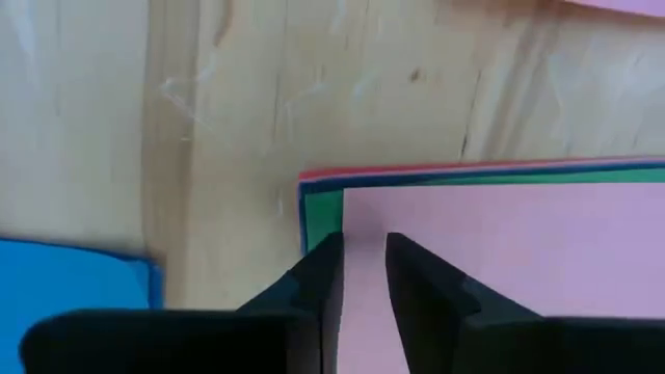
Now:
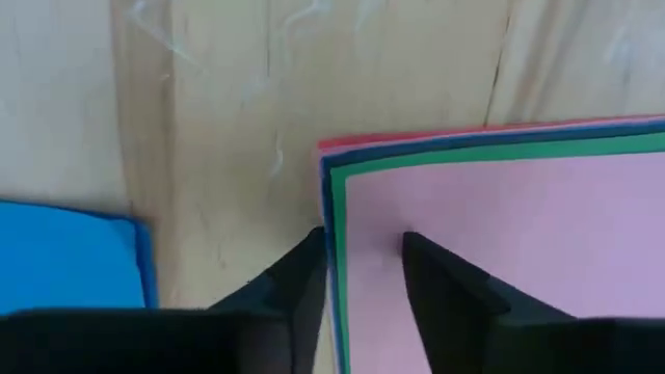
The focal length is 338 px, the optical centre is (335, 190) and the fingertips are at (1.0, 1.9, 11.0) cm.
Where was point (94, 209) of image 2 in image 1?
[112, 250]
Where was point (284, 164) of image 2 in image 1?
[283, 213]
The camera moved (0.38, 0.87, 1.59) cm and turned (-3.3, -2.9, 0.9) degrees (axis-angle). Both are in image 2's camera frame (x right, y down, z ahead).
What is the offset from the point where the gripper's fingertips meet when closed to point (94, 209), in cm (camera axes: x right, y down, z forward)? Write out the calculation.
Match in image 1: (112, 250)
Lens distortion: small
Without the rotation = (112, 250) rotated by (3.3, 2.9, -0.9) degrees = (138, 232)
Shift in x = 138 - 94 = 44 px
Pixels from centre = 138 - 335 = -197 px
Depth = (focal length * move right - pixels from centre * move ahead) / shift = (338 * 0.38 - (-197) * 1.59) / 44 = (128.44 - (-313.23)) / 44 = 441.67 / 44 = 10.0 cm
Right of the camera ~ -7.3 cm
Down from the camera ~ 0.6 cm
Offset = (right, down, depth) - fingertips = (-7.3, 0.6, 10.0) - (1.0, 1.9, 11.0) = (-8.3, -1.3, -1.0) cm
Between the fingers? no
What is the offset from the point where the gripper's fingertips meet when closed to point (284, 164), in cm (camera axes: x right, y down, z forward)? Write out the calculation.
Match in image 1: (283, 213)
Lens distortion: small
Without the rotation = (283, 213) rotated by (3.3, 2.9, -0.9) degrees = (301, 194)
Shift in y = 194 - 164 = 30 px
Pixels from centre = 194 - 190 = 4 px
Depth = (focal length * move down - pixels from centre * move ahead) / shift = (338 * 0.87 - 4 * 1.59) / 30 = (294.06 - 6.36) / 30 = 287.7 / 30 = 9.6 cm
Right of the camera = (x - centre x) * depth / focal length = (284 - 335) * 9.6 / 338 = -1.4 cm
Down from the camera = (y - centre y) * depth / focal length = (164 - 190) * 9.6 / 338 = -0.7 cm
Offset = (right, down, depth) - fingertips = (-1.4, -0.7, 9.6) - (1.0, 1.9, 11.0) = (-2.4, -2.6, -1.4) cm
Between the fingers? no
